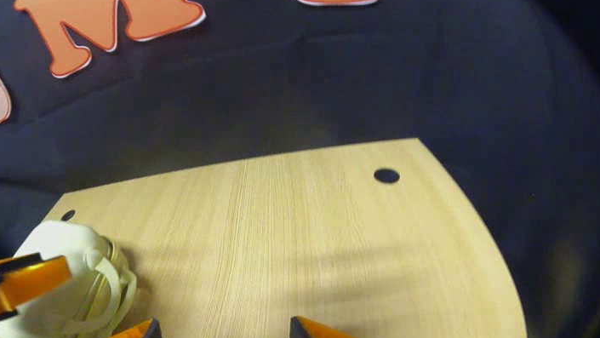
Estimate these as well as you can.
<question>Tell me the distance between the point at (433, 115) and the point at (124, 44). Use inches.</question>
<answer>around 26.3 in</answer>
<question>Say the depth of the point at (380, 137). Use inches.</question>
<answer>around 24.7 in</answer>
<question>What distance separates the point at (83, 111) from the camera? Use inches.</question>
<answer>around 18.7 in</answer>
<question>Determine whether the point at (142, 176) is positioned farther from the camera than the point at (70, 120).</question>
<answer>yes</answer>
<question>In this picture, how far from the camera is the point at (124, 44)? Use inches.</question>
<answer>around 15.5 in</answer>
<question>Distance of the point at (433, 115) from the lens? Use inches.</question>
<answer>around 23.1 in</answer>
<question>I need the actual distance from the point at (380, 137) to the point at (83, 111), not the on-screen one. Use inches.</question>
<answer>around 27.3 in</answer>
